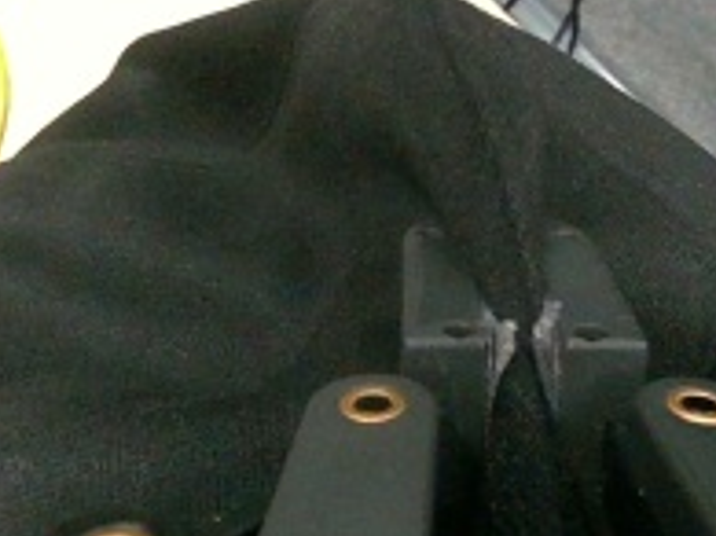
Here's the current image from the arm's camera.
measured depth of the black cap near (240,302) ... 15 centimeters
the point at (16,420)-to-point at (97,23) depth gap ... 38 centimeters
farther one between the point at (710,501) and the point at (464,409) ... The point at (464,409)
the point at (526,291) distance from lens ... 9 centimeters
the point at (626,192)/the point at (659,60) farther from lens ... The point at (659,60)
